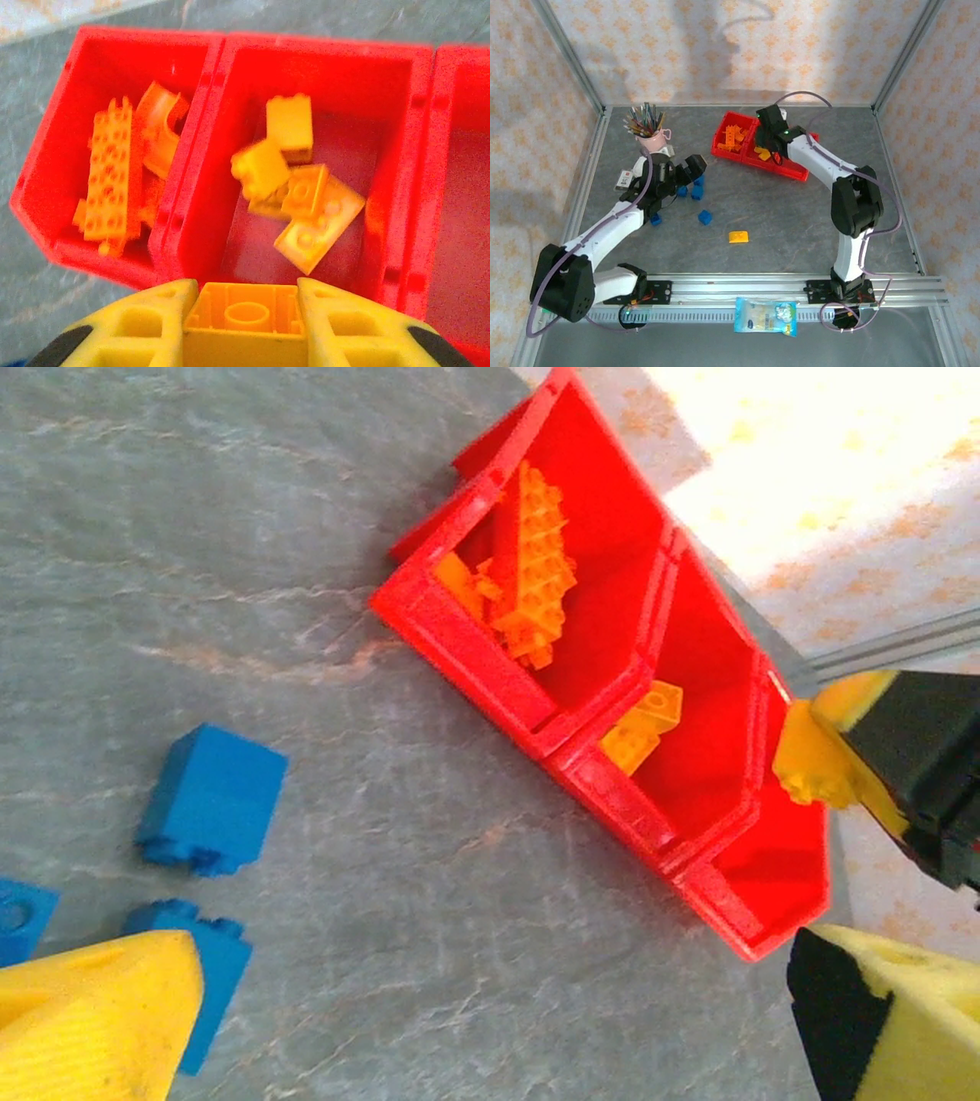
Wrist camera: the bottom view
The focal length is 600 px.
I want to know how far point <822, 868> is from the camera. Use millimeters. 420
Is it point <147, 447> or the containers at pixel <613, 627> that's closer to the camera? point <147, 447>
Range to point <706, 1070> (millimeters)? 402
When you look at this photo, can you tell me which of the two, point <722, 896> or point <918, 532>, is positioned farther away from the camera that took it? point <918, 532>
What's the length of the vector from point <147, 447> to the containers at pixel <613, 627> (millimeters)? 233
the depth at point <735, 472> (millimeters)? 550
